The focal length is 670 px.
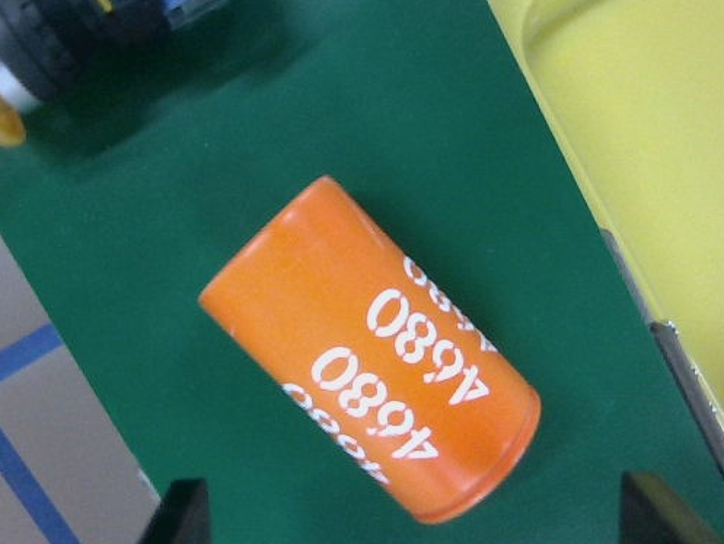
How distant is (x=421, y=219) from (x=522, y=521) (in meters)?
0.098

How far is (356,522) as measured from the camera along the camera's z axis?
0.675ft

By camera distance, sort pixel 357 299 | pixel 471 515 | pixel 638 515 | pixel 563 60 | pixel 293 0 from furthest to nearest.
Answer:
pixel 563 60
pixel 471 515
pixel 293 0
pixel 357 299
pixel 638 515

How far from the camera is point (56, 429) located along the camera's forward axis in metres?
0.268

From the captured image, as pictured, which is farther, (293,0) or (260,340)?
(293,0)

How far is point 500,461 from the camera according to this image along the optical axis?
0.549ft

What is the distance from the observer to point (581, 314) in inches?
7.84

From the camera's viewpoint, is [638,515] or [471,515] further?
[471,515]

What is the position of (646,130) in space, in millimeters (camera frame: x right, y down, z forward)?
(111, -55, 260)

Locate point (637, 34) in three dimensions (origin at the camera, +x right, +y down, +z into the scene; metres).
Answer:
(0.106, -0.091, 0.255)

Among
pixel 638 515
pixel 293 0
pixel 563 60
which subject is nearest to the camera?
pixel 638 515

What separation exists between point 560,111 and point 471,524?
153 millimetres

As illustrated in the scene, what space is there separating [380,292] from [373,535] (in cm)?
8.8

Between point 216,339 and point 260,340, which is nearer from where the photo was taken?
point 260,340

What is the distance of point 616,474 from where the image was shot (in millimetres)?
208

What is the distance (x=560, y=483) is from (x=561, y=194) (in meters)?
0.088

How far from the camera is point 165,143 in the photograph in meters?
0.187

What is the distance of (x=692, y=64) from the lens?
0.845 ft

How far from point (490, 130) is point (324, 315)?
0.075 m

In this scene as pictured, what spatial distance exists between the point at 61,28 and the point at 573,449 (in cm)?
18.1

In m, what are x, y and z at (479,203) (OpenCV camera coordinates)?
(0.034, -0.020, 0.193)

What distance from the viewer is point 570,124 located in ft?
0.846

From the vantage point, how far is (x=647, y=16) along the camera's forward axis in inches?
10.00
